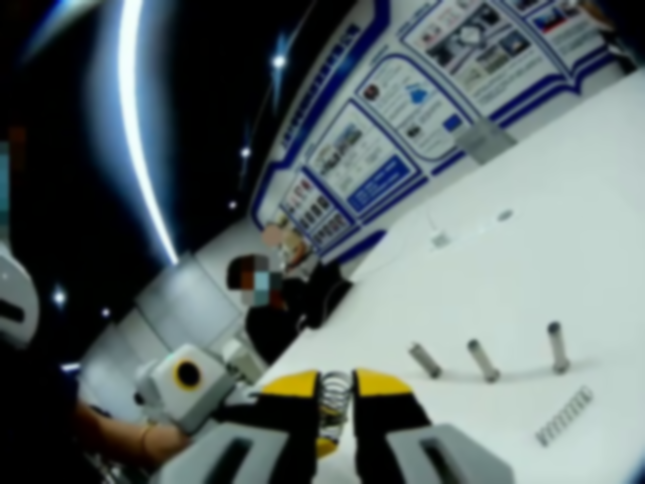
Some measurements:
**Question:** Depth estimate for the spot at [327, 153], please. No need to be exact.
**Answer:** 2.8 meters.

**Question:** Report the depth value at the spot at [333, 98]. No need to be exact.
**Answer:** 2.2 meters.

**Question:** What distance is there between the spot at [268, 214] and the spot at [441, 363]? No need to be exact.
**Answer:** 4.6 meters.

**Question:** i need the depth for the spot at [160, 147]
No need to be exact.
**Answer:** 2.1 meters.

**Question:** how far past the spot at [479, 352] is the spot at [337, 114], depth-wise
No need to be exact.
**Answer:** 2.2 meters.

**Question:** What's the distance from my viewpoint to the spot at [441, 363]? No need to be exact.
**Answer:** 0.2 meters.

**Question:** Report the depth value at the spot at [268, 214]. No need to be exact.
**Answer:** 4.6 meters.

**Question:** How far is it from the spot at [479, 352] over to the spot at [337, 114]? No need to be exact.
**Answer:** 2.7 meters.

